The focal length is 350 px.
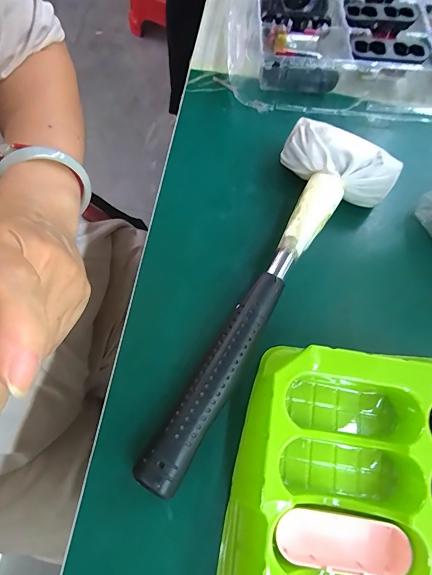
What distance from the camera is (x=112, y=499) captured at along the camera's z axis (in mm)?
188

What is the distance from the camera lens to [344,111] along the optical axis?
11.45 inches

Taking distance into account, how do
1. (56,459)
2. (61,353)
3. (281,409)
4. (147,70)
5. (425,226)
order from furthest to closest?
(147,70) > (56,459) > (61,353) > (425,226) > (281,409)

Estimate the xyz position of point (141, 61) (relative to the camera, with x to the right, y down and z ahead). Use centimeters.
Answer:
(-32.2, -97.7, 152.3)

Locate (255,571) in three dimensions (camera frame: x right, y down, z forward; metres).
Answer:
(0.018, 0.129, 0.160)

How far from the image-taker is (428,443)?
0.177 m

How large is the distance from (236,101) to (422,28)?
0.165 metres

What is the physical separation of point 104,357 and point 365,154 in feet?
1.079

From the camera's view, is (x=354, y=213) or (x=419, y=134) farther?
(x=419, y=134)

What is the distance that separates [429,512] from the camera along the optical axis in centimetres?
16.7

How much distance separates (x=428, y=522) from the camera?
16.6 centimetres

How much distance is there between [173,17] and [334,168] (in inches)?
41.46

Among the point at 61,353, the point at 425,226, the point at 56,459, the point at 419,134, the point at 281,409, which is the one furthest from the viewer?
the point at 56,459

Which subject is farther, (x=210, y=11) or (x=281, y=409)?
(x=210, y=11)

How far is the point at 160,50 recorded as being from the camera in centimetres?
147.2

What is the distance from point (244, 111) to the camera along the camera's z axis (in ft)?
0.965

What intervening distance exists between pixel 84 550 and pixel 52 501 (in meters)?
0.203

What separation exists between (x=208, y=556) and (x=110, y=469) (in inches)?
2.64

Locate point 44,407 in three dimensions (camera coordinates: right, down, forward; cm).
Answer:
(-15.7, 11.0, 32.2)

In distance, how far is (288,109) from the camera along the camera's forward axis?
11.28 inches

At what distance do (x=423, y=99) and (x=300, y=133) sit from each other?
0.153 m

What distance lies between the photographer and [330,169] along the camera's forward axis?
0.235m

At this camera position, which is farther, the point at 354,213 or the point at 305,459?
the point at 354,213
